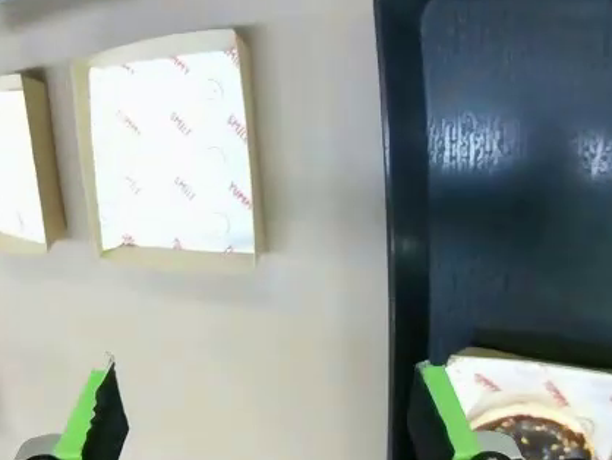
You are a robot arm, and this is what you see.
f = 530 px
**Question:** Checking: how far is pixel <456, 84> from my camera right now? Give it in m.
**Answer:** That's 0.270 meters.

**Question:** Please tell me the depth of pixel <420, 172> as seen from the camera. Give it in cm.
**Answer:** Its depth is about 28.5 centimeters.

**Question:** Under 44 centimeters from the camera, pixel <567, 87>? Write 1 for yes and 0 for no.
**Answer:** 1

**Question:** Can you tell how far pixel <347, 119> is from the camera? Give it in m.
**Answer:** 0.302 meters.

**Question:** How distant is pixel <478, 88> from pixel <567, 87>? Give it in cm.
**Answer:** 4.9 centimeters

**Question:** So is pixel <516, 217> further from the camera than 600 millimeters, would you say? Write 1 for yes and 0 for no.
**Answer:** 0

